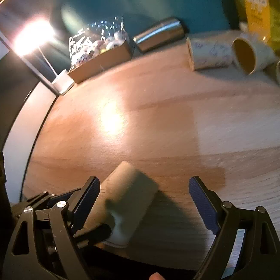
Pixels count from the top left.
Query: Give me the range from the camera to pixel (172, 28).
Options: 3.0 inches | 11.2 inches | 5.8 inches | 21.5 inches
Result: 11.2 inches
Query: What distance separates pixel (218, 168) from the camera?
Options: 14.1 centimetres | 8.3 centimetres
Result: 14.1 centimetres
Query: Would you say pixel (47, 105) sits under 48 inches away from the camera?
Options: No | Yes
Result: Yes
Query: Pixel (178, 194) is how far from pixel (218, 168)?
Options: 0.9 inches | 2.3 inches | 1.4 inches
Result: 2.3 inches
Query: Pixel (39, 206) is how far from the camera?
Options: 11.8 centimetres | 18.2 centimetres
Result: 11.8 centimetres
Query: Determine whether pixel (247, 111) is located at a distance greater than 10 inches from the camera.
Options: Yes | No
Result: No
